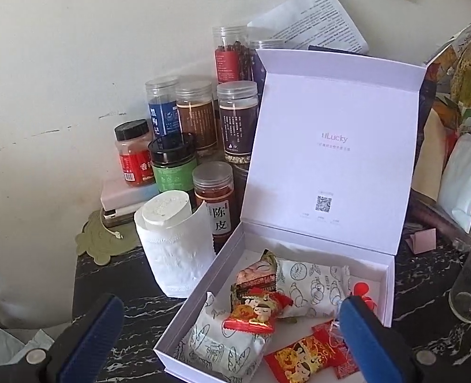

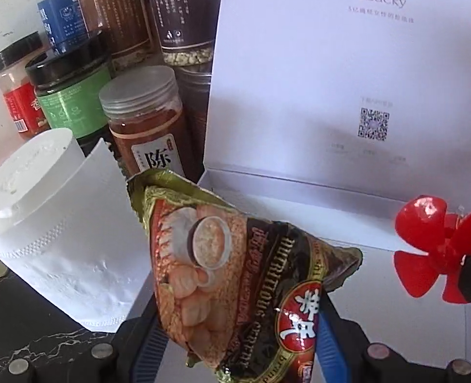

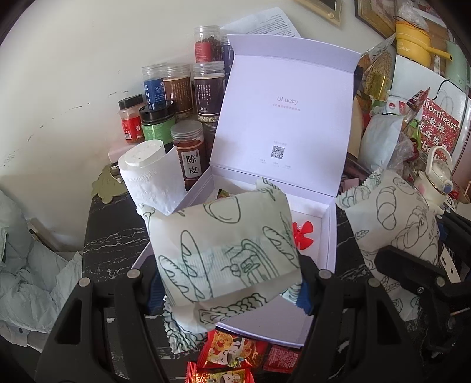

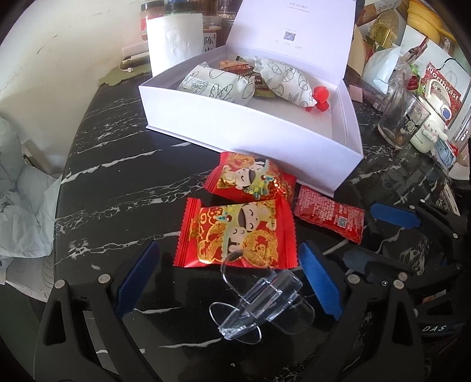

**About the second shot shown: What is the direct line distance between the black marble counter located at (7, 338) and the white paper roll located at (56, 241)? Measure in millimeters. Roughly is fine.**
It comes to 174 millimetres.

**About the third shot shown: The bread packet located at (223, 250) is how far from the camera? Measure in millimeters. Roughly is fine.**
The bread packet located at (223, 250) sits about 71 millimetres away.

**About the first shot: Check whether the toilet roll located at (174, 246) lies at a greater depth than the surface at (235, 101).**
nope

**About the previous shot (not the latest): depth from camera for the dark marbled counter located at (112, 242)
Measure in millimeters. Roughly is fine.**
I'd say 262 millimetres.

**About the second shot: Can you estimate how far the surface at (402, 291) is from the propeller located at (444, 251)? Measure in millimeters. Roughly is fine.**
I'd say 106 millimetres.

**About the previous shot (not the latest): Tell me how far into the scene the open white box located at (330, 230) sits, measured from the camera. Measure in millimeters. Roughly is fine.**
About 232 millimetres from the camera.

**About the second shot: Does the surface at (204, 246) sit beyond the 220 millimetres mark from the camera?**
nope

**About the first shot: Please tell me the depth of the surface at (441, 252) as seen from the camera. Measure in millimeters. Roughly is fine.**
About 391 millimetres.

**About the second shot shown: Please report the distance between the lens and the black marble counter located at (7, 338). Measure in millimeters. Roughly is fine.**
Maybe 184 millimetres.

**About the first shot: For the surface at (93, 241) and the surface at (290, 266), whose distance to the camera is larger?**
It's the surface at (93, 241).

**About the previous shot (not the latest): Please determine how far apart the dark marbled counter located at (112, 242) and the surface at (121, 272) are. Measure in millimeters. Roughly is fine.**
Roughly 67 millimetres.

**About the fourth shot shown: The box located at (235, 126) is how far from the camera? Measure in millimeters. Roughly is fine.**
I'd say 148 millimetres.

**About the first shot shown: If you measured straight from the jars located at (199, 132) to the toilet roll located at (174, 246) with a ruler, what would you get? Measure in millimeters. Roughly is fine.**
About 203 millimetres, straight-line.

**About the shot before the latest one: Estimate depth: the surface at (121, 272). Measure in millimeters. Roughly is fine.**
Somewhere near 224 millimetres.

